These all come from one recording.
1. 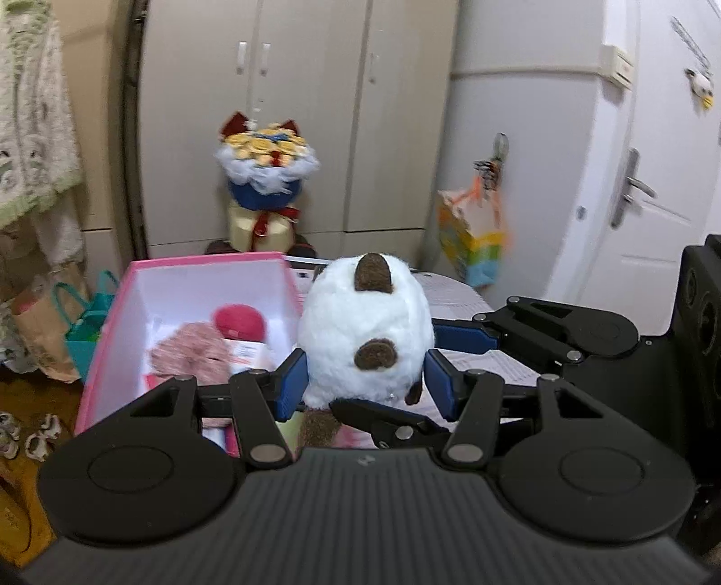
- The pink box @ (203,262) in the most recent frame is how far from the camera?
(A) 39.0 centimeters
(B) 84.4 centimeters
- A
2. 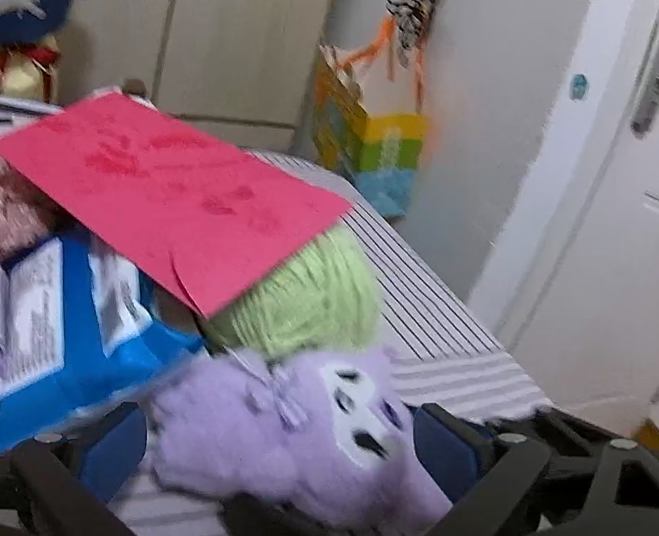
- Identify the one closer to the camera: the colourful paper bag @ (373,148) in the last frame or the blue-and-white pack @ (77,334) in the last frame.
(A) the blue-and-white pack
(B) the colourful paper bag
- A
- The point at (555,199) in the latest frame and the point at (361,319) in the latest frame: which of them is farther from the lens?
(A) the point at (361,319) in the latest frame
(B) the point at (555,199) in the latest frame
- B
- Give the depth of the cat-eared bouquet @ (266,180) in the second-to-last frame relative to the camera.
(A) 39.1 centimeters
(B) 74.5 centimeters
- B
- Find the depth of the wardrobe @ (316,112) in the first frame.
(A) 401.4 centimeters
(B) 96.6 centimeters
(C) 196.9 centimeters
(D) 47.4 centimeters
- B
